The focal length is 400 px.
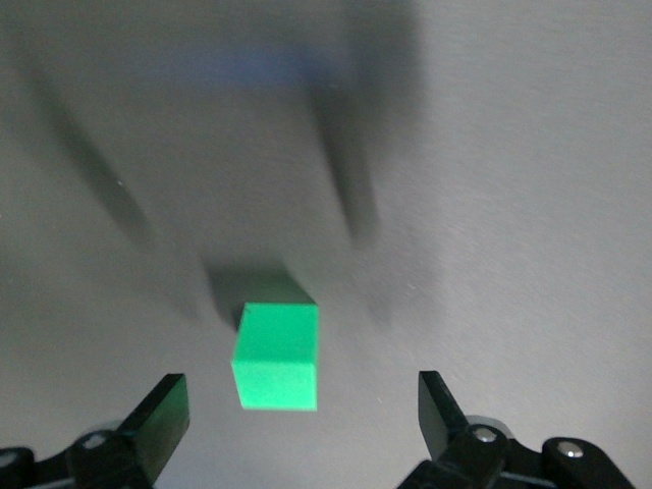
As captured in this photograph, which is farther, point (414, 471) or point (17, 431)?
point (17, 431)

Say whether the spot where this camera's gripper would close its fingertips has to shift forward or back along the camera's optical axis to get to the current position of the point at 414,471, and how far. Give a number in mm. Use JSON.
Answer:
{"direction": "back", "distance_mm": 79}

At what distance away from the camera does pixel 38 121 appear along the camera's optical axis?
5.38 inches

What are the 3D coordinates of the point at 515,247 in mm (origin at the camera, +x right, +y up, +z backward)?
(80, 1, -167)

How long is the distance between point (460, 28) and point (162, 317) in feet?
0.582

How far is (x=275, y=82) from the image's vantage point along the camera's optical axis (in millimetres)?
128

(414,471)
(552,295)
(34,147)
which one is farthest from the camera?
(552,295)

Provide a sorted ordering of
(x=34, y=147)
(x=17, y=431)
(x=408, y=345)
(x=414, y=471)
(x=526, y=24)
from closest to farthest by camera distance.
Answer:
(x=414, y=471) → (x=526, y=24) → (x=34, y=147) → (x=408, y=345) → (x=17, y=431)

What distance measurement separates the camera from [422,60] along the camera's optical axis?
0.124 metres

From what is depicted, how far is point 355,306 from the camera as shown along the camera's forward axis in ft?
0.624

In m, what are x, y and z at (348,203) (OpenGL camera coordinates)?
(0.008, 0.018, -0.156)

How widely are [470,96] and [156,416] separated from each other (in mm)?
145

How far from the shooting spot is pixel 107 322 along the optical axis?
199 millimetres

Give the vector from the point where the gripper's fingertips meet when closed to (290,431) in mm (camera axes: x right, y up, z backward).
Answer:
(-15, -59, -97)

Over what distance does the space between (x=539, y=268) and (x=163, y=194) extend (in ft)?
0.532

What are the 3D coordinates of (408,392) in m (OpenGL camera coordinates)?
(0.047, -0.085, -0.233)

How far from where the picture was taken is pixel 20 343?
0.687 feet

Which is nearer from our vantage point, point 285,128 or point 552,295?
point 285,128

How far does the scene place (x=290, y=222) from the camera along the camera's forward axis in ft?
0.529

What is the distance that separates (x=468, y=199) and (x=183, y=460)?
0.899 feet

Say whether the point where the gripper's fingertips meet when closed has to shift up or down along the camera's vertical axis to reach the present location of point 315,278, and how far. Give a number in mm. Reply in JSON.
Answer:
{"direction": "up", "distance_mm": 49}

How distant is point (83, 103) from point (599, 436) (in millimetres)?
342

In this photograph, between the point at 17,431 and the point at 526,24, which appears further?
the point at 17,431

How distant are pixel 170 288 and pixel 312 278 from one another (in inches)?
2.63

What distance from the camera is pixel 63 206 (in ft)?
0.517

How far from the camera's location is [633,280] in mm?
178

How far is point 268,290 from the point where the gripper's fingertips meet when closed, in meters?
0.051
